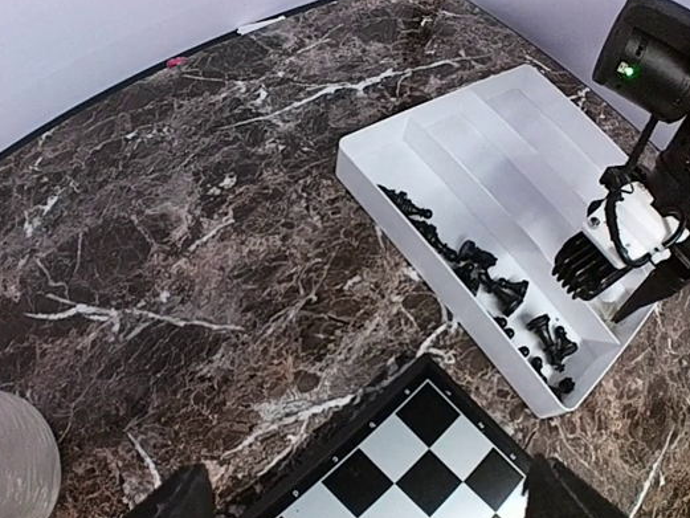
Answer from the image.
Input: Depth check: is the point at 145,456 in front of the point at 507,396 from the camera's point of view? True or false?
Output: true
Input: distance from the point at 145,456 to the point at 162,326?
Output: 9.0 centimetres
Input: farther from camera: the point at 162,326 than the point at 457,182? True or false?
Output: false
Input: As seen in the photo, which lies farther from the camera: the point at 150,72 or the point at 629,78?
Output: the point at 150,72
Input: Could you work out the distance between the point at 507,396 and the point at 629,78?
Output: 22.8 centimetres
